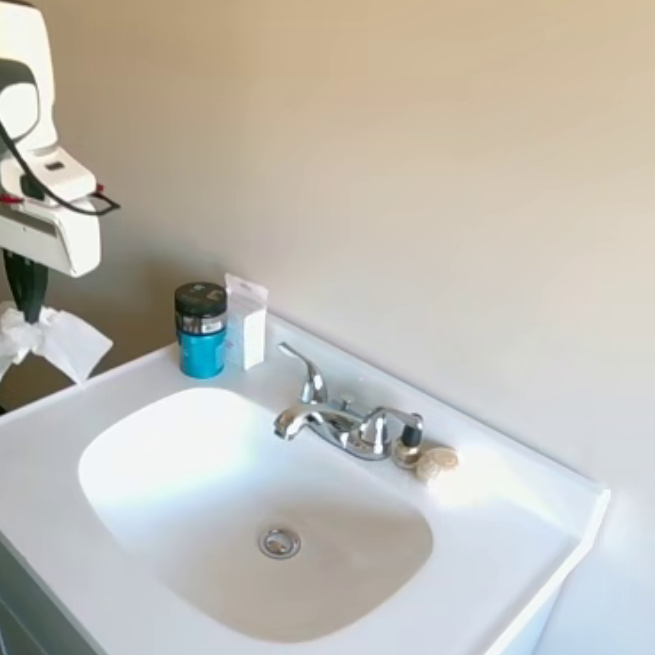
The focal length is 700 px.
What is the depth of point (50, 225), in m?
0.740
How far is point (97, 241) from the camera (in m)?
0.756
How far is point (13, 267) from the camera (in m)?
0.815
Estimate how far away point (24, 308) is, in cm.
84.1
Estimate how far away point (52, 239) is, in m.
0.745
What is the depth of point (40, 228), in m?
0.749
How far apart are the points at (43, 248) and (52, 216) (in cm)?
5.3
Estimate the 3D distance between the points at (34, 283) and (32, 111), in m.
0.217
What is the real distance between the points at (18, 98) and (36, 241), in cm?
16.8
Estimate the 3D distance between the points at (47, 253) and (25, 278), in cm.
6.8
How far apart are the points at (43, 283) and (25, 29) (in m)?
0.277
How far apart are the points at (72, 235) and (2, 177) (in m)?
0.088
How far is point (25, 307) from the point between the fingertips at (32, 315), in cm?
2.2
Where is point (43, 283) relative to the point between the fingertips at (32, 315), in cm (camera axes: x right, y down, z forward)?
2.2, -3.5, -2.9
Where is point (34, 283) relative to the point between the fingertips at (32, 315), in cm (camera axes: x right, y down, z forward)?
1.6, -3.3, -4.3
